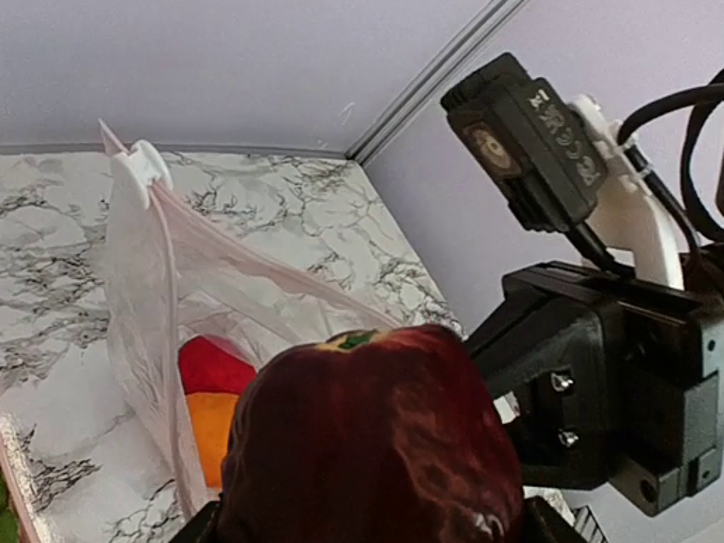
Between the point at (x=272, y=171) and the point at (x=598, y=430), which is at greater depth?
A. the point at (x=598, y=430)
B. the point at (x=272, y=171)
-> B
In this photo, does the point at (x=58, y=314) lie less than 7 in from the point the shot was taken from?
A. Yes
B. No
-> B
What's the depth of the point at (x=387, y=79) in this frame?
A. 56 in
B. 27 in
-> B
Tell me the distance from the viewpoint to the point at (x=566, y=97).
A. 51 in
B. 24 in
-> B
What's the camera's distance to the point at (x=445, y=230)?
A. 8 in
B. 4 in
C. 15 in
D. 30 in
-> D
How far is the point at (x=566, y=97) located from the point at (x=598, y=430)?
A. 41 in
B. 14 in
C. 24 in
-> C
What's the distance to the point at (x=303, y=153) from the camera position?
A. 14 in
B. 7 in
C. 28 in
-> C
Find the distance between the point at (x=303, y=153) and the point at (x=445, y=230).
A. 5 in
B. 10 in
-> B
